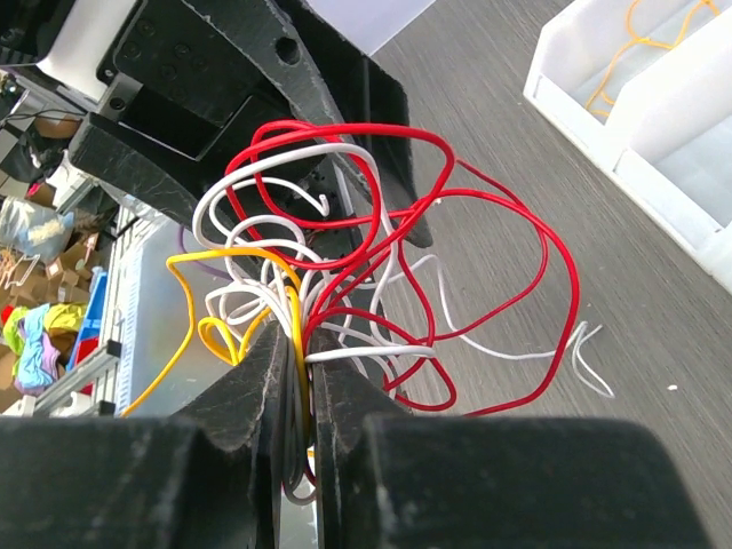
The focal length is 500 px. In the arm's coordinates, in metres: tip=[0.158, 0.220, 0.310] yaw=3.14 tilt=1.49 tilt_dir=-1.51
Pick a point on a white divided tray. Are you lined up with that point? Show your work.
White divided tray: at (690, 140)
Spot straight below the gripper: (576, 485)
Error right in the image ≈ 0.153 m
Error up in the image ≈ 0.231 m
Image right, in the arm's axes = (cos(yaw), sin(yaw)) = (cos(3.14), sin(3.14)) = (-1.000, 0.002)
Image up, in the arm's axes = (-sin(yaw), cos(yaw)) = (-0.002, -1.000)
Move = error right · image right + error up · image up = 0.153 · (-1.000, 0.002) + 0.231 · (-0.002, -1.000) = (-0.153, -0.231) m
New position = tip + move = (0.158, 0.220) + (-0.153, -0.231) = (0.005, -0.011) m
Length of the move = √((-0.153)² + (-0.231)²) = 0.277 m
Lined up (within 0.02 m)? 0.277 ≥ 0.02, so no
